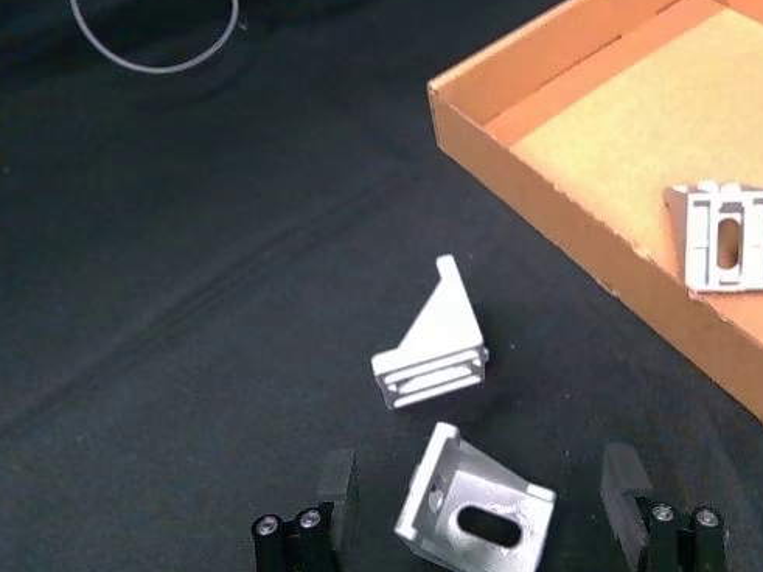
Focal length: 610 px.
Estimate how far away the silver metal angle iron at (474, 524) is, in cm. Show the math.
Physical span ≈ 3.7 cm
Edge pixels: (454, 571), (501, 465)
Span in the image = √((501 - 454)² + (571 - 465)²) = 116 px
Depth = focal length × physical span / span in the image = 610 × 3.7 / 116 = 19.5 cm
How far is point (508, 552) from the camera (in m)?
0.20
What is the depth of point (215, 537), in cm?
22.0
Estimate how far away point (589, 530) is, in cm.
20.8
